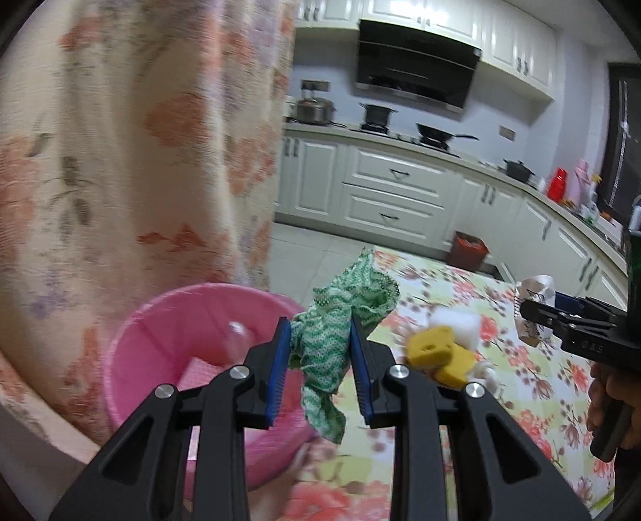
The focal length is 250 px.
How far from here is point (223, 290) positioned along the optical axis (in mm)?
308

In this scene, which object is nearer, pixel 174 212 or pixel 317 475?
pixel 317 475

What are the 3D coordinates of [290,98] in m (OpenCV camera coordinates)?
(-0.227, -1.219, 1.629)

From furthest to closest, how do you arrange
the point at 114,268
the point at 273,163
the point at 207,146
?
the point at 273,163
the point at 207,146
the point at 114,268

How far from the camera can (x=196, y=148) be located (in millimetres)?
252

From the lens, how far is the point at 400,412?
6.2 cm

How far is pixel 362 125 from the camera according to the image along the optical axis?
5.305 ft

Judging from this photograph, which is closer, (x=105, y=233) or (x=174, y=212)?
(x=105, y=233)

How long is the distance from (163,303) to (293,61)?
2320 mm

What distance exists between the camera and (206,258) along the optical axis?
0.340 metres

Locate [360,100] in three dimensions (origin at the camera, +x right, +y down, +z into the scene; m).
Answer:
(0.334, -1.327, 1.790)

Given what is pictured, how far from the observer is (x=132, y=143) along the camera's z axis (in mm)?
194

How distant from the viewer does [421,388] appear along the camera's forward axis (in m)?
0.068

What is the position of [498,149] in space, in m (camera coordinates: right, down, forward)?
(1.549, -0.970, 1.645)

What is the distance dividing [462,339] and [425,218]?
148.4 cm

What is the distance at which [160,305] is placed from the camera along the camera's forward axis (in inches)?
10.53

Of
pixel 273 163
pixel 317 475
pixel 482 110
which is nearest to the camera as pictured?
pixel 317 475

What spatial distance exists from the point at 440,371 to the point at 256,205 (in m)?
0.460

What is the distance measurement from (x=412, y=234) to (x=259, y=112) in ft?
5.026

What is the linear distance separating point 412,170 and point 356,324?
5.389 ft

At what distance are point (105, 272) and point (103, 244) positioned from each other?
0.032 m

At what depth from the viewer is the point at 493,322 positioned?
404 mm

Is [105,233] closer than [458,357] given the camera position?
Yes
